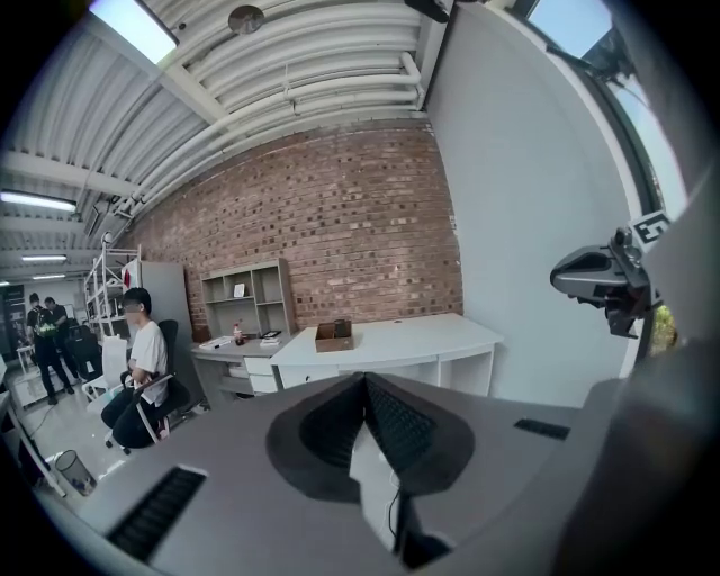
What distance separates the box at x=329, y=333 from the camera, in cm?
It's 93.8 centimeters away.
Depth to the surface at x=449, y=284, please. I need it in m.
Depth: 1.257 meters.
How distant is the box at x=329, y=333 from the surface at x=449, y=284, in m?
Roughly 0.980 meters.
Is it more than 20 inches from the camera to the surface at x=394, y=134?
yes
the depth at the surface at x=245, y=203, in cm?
The camera is 128.1 centimeters from the surface at x=245, y=203.
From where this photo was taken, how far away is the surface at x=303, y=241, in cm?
About 128.5 centimeters.
